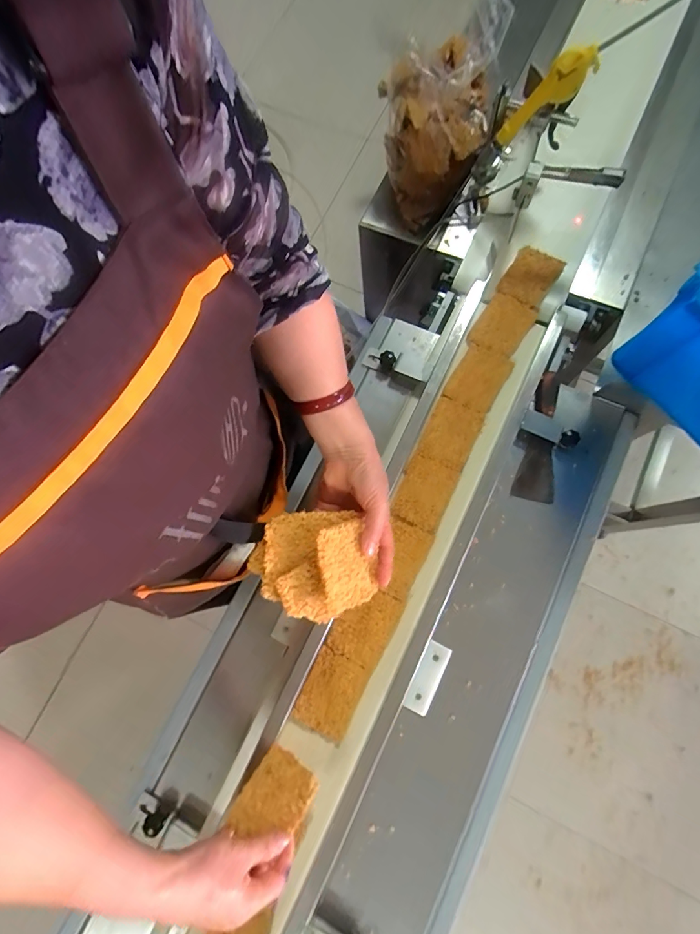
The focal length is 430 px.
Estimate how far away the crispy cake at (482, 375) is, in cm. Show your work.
Edges: (493, 352), (462, 406)
Physical size: about 8.7 cm
Size in the image = sqrt((493 - 462)^2 + (406 - 352)^2) = 62 px
Depth = focal length * physical size / size in the image = 430 * 8.7 / 62 = 60.3 cm
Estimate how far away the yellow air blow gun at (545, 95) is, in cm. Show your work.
Edges: (591, 45), (507, 146)
Physical size: about 17.5 cm
Size in the image = sqrt((591 - 507)^2 + (146 - 45)^2) = 131 px
Depth = focal length * physical size / size in the image = 430 * 17.5 / 131 = 57.4 cm
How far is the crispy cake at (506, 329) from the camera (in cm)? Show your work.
Edges: (517, 299), (484, 349)
Physical size: about 8.5 cm
Size in the image = sqrt((517 - 484)^2 + (349 - 299)^2) = 60 px
Depth = focal length * physical size / size in the image = 430 * 8.5 / 60 = 60.9 cm
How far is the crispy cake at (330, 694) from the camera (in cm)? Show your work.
Edges: (348, 658), (313, 732)
Physical size: about 10.0 cm
Size in the image = sqrt((348 - 313)^2 + (732 - 658)^2) = 82 px
Depth = focal length * physical size / size in the image = 430 * 10.0 / 82 = 52.4 cm
